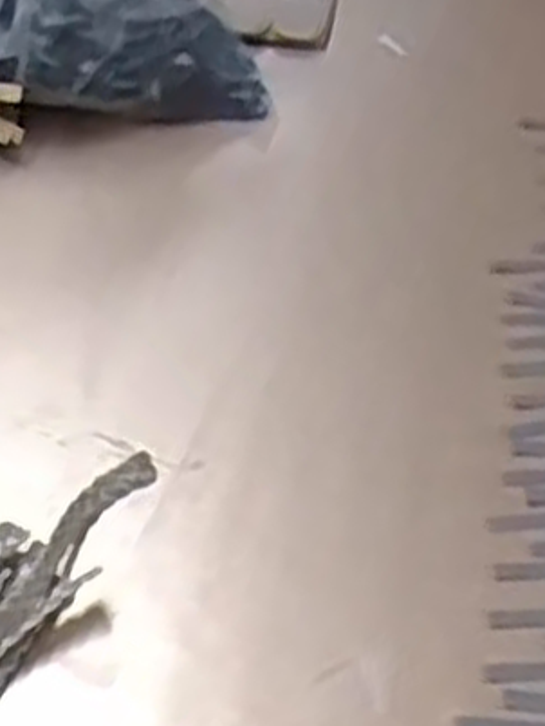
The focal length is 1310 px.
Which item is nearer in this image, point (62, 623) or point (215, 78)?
point (62, 623)

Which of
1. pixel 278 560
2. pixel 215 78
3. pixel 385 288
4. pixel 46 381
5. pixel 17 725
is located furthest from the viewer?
pixel 215 78

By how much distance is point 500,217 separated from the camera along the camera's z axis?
69.8 cm

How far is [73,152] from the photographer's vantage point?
0.72 metres

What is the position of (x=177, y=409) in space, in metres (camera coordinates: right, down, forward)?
(-0.042, 0.021, 0.579)

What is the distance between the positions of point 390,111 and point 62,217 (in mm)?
209

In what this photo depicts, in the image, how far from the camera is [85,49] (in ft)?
2.36

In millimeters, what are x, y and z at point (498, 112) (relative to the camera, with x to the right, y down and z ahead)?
(131, -144, 772)

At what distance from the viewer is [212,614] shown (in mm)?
509

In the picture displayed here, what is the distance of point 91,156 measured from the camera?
2.359 feet

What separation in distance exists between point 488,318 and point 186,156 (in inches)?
7.83

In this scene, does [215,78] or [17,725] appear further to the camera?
[215,78]

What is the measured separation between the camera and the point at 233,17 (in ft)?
2.68

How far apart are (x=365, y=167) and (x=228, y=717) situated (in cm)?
35.8

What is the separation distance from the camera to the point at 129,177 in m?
0.71

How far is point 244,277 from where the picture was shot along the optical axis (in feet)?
2.16

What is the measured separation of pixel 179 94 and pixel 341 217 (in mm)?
116

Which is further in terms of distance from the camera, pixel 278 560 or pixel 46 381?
pixel 46 381

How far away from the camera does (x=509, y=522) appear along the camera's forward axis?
547mm

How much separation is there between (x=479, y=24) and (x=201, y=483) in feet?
1.39

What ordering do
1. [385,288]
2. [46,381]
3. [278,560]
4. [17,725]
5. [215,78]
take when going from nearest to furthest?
[17,725] < [278,560] < [46,381] < [385,288] < [215,78]

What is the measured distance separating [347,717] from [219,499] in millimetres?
113

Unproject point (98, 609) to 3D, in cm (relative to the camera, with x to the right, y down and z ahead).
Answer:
(-6.8, 9.6, 50.6)
